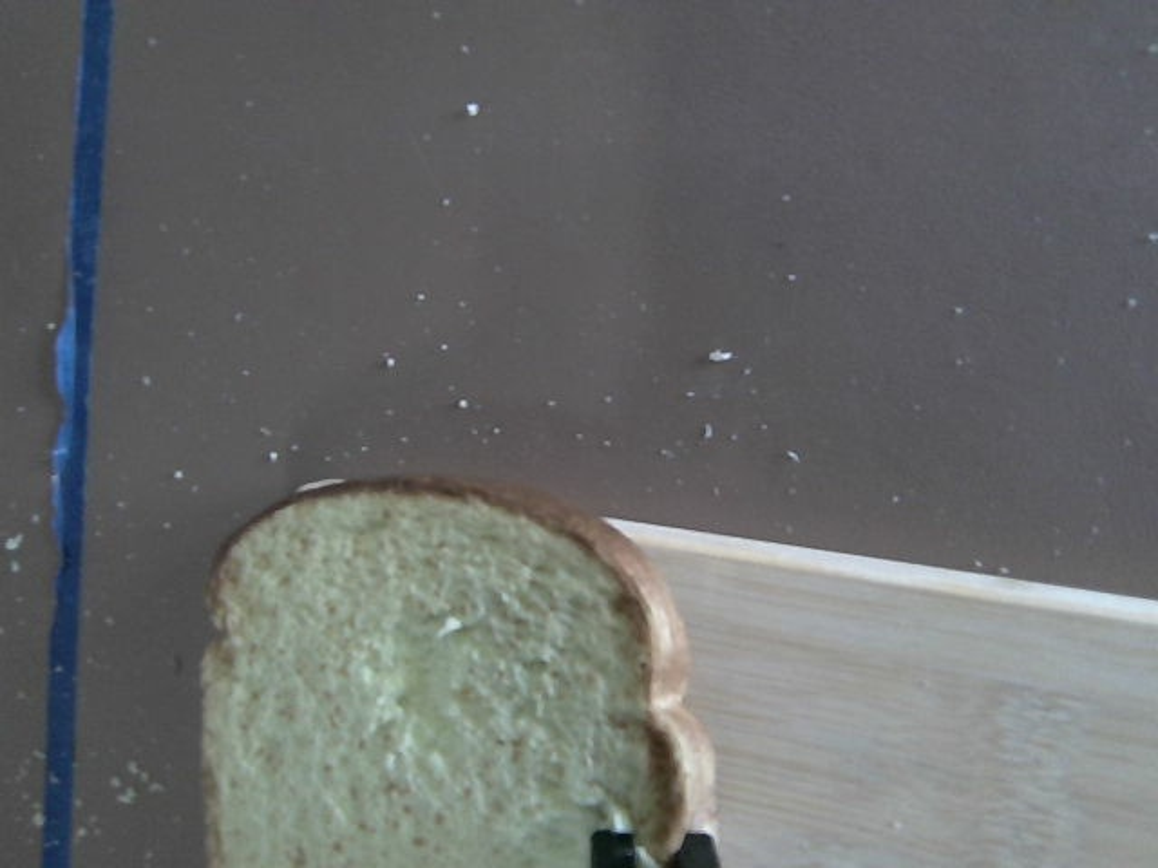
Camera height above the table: 18.8cm.
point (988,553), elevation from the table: 0.0cm.
